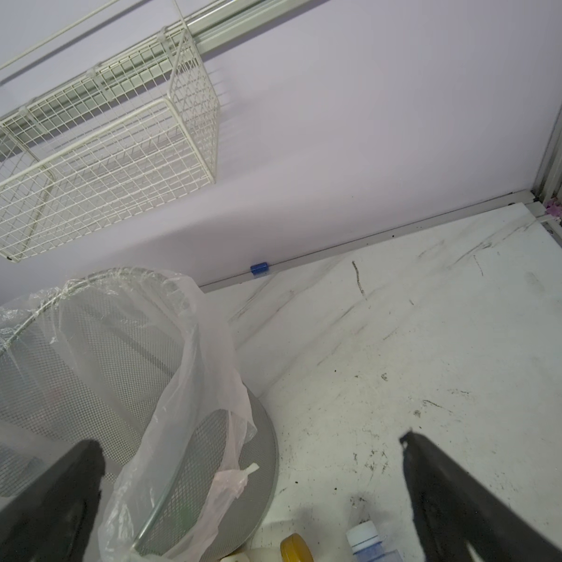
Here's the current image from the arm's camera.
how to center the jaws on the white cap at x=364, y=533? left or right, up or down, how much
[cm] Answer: right: 12.4 cm, then down: 29.1 cm
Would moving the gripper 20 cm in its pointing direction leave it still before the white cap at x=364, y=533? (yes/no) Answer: no
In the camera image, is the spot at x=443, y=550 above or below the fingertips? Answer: below
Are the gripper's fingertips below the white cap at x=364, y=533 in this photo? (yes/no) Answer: no
